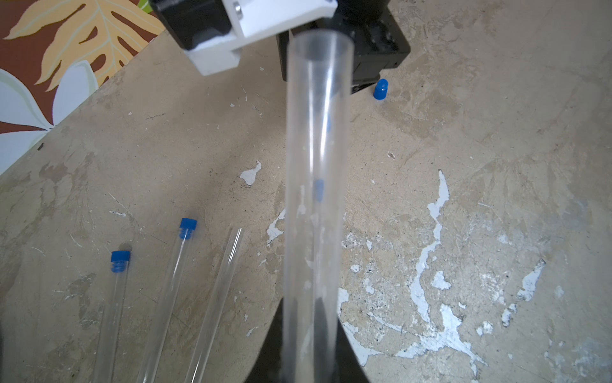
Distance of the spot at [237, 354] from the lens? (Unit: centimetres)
20.1 centimetres
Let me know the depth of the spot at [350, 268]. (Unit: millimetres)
214 millimetres
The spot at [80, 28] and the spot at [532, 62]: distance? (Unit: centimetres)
63.1 centimetres
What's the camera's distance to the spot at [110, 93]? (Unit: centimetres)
34.9 centimetres
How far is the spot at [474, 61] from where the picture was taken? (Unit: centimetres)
27.9 centimetres
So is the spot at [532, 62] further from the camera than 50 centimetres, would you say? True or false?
False
